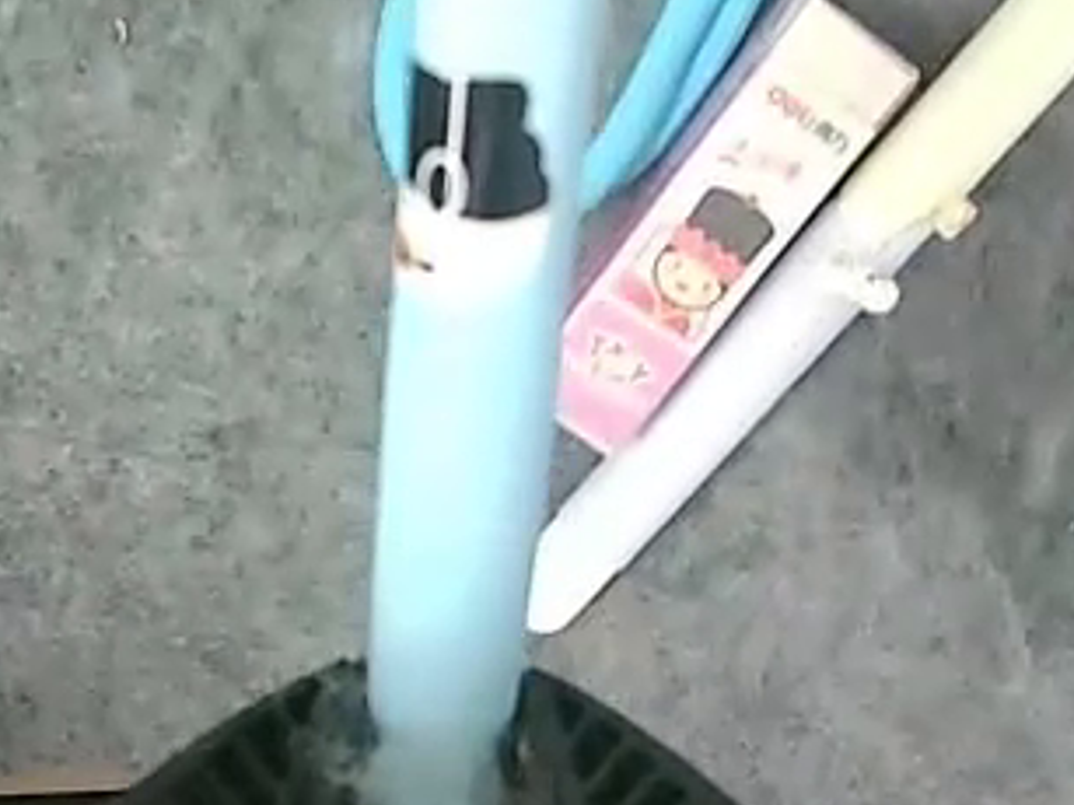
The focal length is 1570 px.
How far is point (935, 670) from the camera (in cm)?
23.0
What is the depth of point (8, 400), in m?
0.214
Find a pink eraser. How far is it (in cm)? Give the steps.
Location: (813, 85)
Edge pixels: (649, 177), (769, 269)
Apparent size = √((769 − 649)² + (269 − 177)²) = 151 px
Real size ≈ 1.8 cm
Depth = focal length × real size ÷ apparent size = 1570 × 1.8 ÷ 151 = 18.7 cm
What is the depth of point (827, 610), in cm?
22.6
